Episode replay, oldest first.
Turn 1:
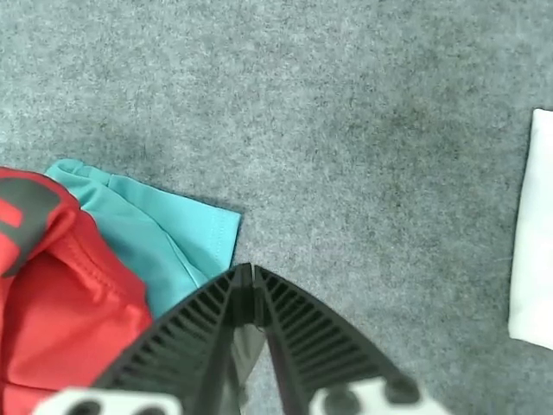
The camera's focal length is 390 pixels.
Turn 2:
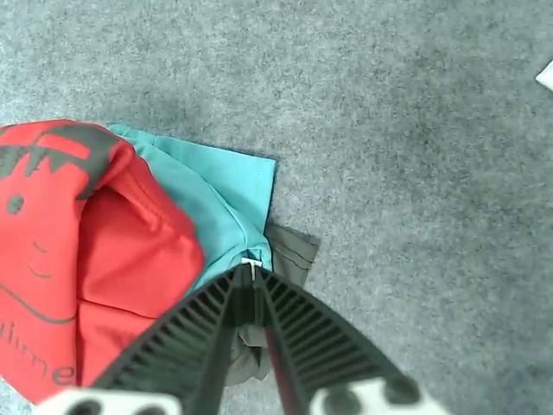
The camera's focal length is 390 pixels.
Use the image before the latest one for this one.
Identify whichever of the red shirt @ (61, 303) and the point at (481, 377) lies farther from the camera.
The point at (481, 377).
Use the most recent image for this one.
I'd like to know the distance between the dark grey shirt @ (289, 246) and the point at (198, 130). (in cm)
10.7 centimeters.
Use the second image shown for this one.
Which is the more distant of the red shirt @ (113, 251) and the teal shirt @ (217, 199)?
The teal shirt.
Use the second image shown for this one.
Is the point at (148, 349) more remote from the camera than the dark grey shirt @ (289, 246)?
No.
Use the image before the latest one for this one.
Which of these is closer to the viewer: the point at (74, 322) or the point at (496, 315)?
The point at (74, 322).
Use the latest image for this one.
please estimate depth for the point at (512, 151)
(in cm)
25.1 centimeters.
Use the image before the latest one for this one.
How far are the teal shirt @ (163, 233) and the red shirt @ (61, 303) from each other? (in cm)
7.7 centimeters.
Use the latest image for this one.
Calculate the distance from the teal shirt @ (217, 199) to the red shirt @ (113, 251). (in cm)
7.7 centimeters.
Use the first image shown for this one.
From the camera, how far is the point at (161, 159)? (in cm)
27.0 centimeters.
